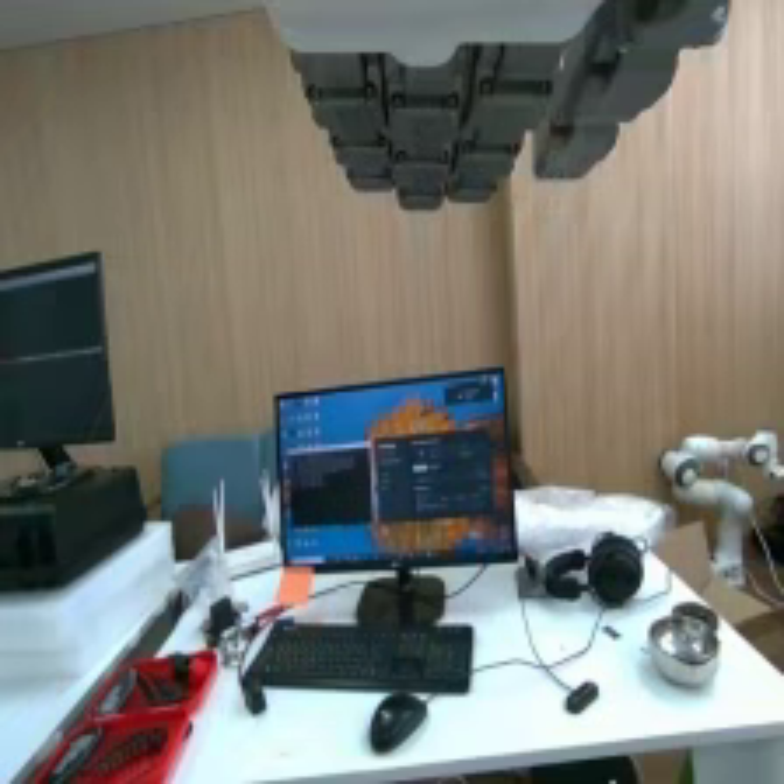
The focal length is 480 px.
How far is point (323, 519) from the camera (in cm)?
111.3
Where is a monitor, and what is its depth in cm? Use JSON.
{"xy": [54, 390], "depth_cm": 110.4}
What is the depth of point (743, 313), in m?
2.555
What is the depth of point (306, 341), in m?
2.778
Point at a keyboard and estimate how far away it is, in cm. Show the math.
Position in the image: (428, 659)
Edge pixels: (261, 653), (471, 661)
Size in pixels = sqrt((471 - 261)**2 + (661 - 653)**2) = 210 px
Real size ~ 42.8 cm
Distance = focal length * real size / size in pixels = 480 * 42.8 / 210 = 97.8 cm
